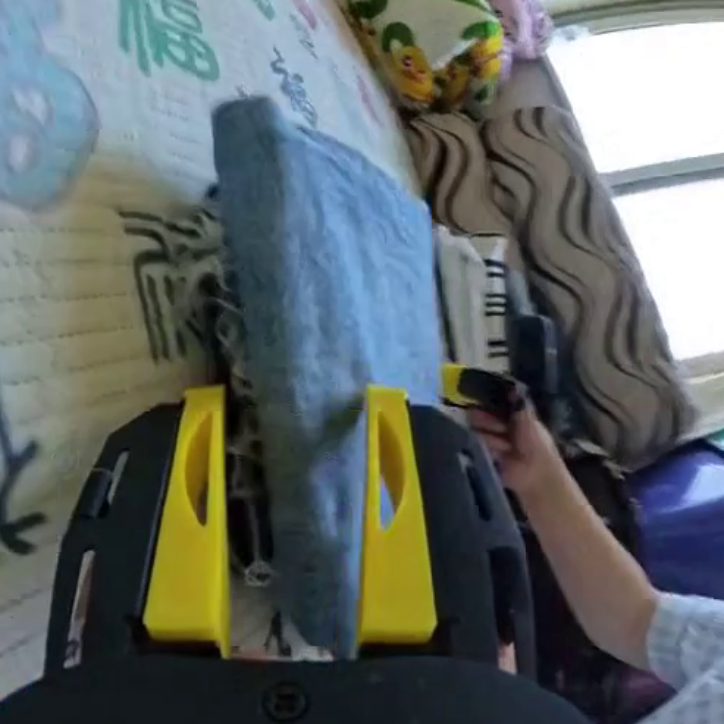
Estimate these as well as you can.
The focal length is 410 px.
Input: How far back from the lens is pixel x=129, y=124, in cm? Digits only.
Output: 16
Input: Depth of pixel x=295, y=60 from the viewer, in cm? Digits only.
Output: 37
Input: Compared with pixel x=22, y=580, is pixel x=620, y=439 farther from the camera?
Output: yes
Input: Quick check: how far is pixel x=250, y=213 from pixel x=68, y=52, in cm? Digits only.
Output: 13
